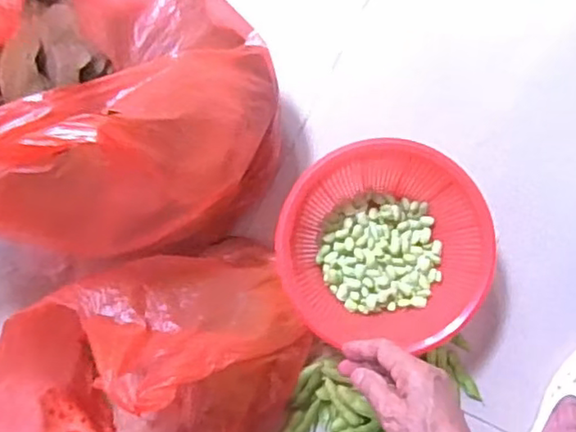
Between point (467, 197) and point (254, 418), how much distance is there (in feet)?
0.948

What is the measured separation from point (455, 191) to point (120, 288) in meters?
0.303

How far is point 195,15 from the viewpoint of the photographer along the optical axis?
22.33 inches

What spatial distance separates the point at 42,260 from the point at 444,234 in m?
0.383

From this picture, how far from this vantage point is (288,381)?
62.4 cm

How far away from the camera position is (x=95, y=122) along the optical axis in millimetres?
441

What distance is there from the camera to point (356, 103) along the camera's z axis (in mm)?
655

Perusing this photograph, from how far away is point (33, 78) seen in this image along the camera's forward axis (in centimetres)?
53.7

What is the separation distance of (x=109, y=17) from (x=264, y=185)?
195mm

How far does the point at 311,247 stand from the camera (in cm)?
62.2

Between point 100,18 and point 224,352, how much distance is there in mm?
281

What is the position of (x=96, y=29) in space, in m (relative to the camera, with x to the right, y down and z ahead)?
(-0.147, -0.146, 0.541)

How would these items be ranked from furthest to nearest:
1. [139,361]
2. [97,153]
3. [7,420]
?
1. [7,420]
2. [139,361]
3. [97,153]

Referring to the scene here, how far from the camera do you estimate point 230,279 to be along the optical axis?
1.882 feet

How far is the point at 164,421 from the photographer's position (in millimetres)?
531

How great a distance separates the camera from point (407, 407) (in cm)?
43.0

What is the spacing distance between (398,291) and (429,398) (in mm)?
202

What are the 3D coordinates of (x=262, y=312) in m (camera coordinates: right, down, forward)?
(-0.019, 0.086, 0.558)

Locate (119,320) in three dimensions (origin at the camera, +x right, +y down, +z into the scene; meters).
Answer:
(-0.128, 0.083, 0.516)

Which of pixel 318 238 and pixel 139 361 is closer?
pixel 139 361

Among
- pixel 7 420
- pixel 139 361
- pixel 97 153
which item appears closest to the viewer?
pixel 97 153
